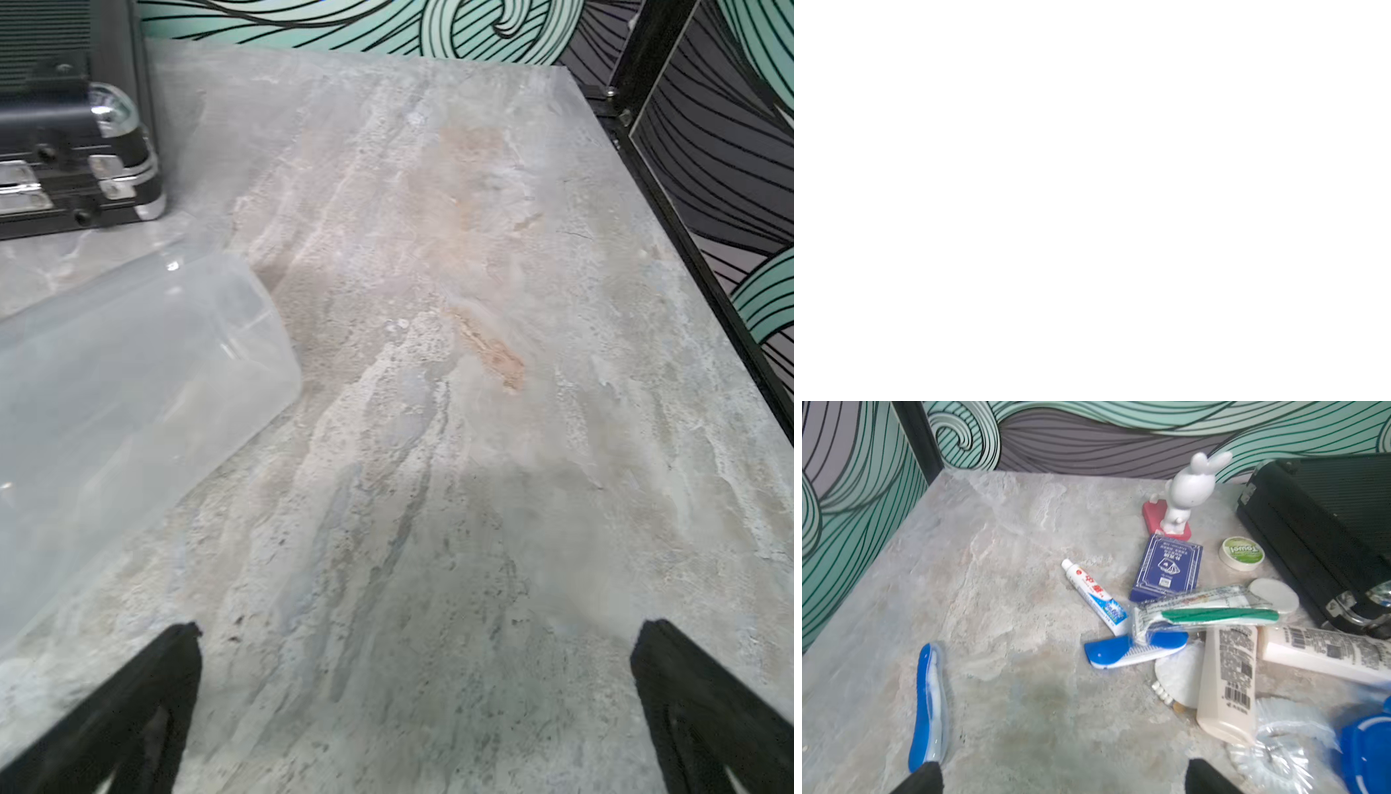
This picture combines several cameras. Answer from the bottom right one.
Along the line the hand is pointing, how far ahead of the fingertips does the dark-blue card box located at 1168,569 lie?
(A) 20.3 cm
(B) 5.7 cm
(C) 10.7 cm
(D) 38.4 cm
A
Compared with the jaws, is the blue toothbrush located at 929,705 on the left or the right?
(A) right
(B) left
B
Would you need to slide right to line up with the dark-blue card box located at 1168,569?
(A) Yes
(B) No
A
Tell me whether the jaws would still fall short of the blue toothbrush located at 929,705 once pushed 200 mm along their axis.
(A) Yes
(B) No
B
